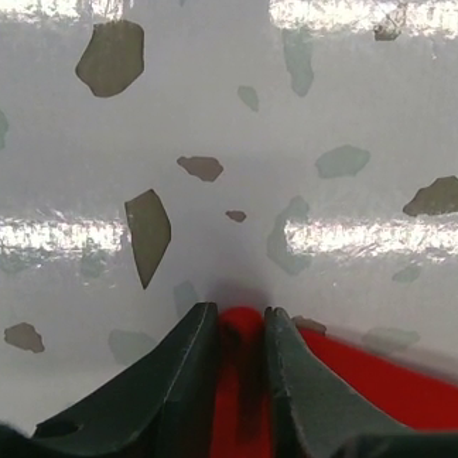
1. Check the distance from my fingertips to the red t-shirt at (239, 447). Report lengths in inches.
1.5 inches
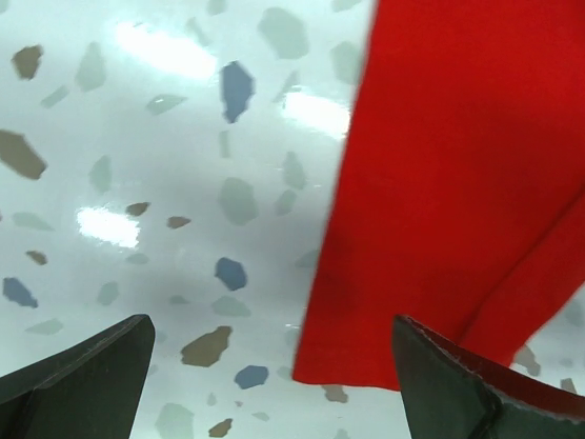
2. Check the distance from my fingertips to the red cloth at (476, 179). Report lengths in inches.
4.3 inches
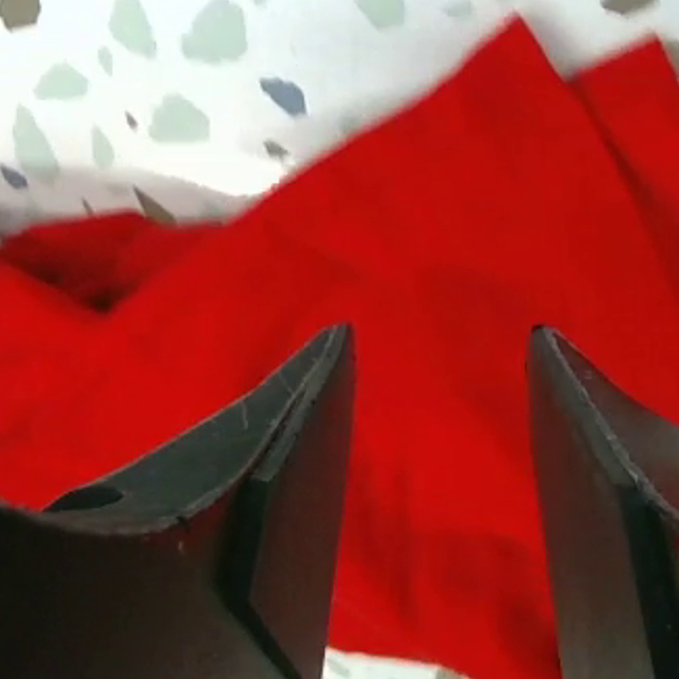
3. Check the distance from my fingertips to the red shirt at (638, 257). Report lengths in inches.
3.6 inches
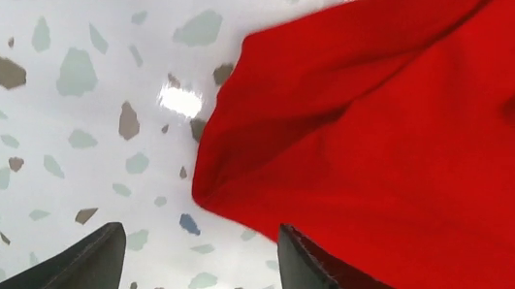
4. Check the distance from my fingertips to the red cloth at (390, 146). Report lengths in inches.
3.9 inches
